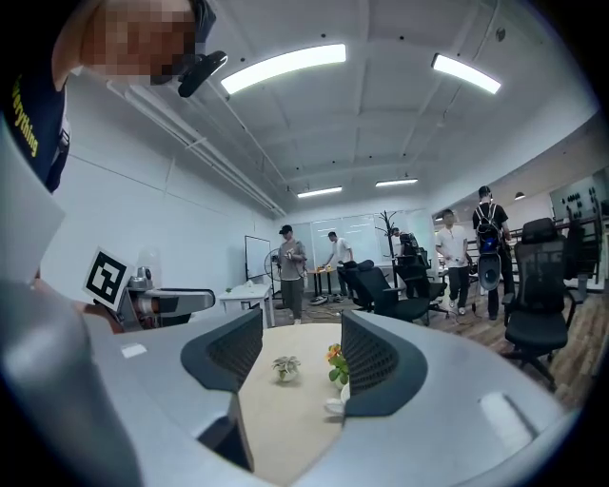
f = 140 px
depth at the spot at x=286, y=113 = 7.0 feet
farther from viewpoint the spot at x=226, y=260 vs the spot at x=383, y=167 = the spot at x=383, y=167
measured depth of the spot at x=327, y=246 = 15.6 feet
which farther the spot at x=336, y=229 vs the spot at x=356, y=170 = the spot at x=336, y=229
